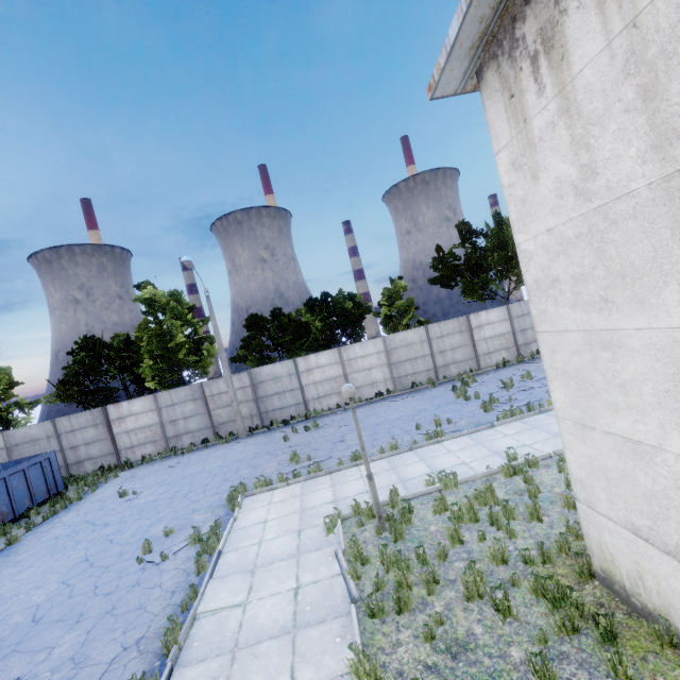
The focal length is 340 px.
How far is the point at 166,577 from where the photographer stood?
8094 mm

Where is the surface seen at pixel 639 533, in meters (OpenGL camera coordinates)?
(3.73, -2.42, -4.24)

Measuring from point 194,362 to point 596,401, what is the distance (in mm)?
22603

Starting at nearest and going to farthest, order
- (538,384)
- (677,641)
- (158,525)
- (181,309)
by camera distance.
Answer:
(677,641) → (158,525) → (538,384) → (181,309)

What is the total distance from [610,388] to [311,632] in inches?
229

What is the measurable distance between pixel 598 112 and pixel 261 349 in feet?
71.8

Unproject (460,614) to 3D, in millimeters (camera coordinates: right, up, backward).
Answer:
(1859, -4235, -5242)

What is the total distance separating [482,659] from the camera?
4516 millimetres

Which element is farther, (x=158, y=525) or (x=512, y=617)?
(x=158, y=525)

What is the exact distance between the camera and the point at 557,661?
427cm

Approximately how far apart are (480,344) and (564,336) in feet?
62.0

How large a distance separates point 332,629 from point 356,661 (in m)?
1.19

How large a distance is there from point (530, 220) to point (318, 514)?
8.48 metres

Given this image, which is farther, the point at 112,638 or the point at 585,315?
the point at 112,638

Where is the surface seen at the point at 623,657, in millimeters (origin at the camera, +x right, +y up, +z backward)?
(3452, -3866, -4145)

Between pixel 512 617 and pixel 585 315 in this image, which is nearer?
pixel 585 315

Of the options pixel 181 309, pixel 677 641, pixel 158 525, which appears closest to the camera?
pixel 677 641

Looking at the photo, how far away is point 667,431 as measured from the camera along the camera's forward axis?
11.7 feet

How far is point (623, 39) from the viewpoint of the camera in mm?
3070

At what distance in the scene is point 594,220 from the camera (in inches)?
149

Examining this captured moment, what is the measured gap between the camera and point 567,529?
6.14 meters

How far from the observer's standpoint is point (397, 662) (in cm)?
475

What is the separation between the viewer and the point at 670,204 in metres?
3.02
